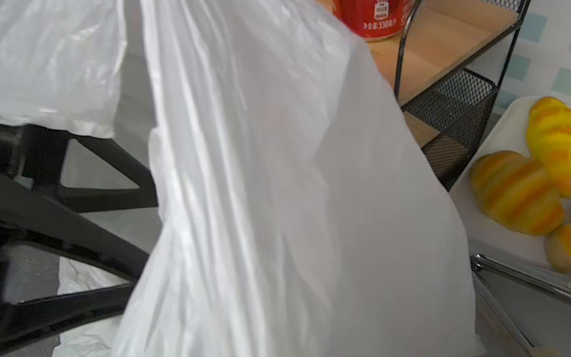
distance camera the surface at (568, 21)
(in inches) Maybe 17.0 in.
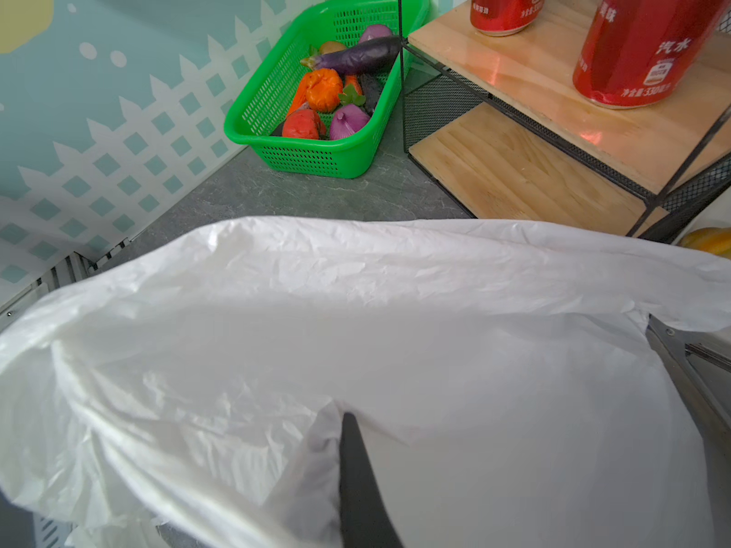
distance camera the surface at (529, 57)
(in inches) Maybe 11.2 in.
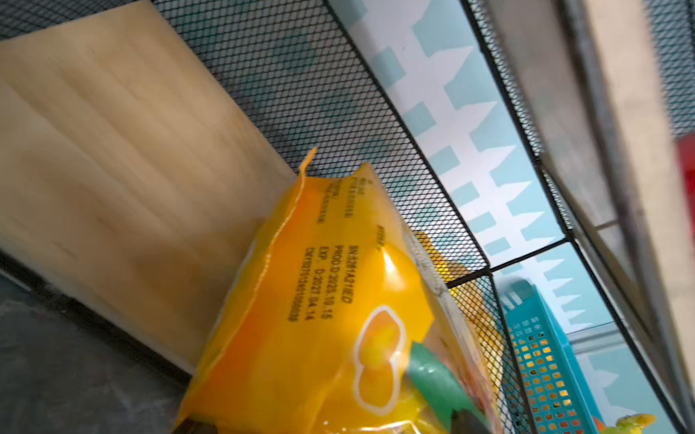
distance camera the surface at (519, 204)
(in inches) Maybe 17.0 in.
